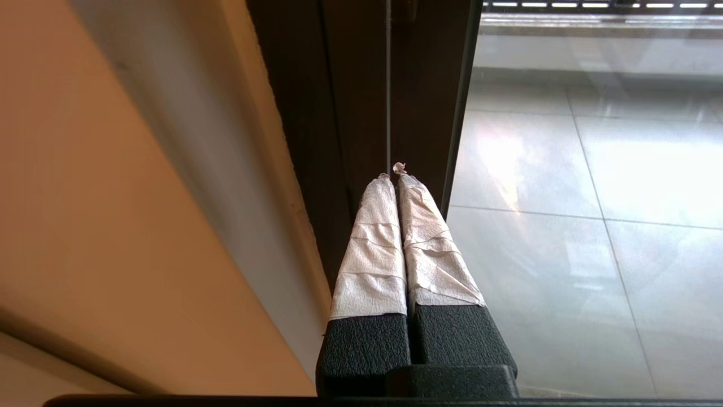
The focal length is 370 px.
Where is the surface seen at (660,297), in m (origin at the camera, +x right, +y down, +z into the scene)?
(0.929, 0.278, 1.137)

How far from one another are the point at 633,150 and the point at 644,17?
0.70 meters

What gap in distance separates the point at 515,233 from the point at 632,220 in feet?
1.42

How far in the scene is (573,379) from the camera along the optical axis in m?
1.02

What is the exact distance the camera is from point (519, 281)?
3.986 ft

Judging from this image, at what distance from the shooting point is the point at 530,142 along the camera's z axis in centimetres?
165.9

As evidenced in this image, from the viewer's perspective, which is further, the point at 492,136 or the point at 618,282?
the point at 492,136

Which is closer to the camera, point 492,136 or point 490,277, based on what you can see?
point 490,277

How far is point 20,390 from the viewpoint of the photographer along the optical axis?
360mm

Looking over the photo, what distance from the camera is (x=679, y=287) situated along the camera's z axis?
45.48 inches

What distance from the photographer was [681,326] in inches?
42.18

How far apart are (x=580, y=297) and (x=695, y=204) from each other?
2.181 ft

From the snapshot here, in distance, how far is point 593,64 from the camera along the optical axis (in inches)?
71.68

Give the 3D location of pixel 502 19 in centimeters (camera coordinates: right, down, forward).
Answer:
(70.4, -95.4, 184.0)

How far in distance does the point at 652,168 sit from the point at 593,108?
427 millimetres

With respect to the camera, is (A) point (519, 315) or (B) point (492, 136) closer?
(A) point (519, 315)

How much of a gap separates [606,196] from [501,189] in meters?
0.39

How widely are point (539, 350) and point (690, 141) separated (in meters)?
1.27

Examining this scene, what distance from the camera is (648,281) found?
1174 millimetres

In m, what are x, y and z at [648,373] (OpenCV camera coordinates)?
(0.782, 0.451, 0.996)

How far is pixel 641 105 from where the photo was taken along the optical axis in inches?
69.42
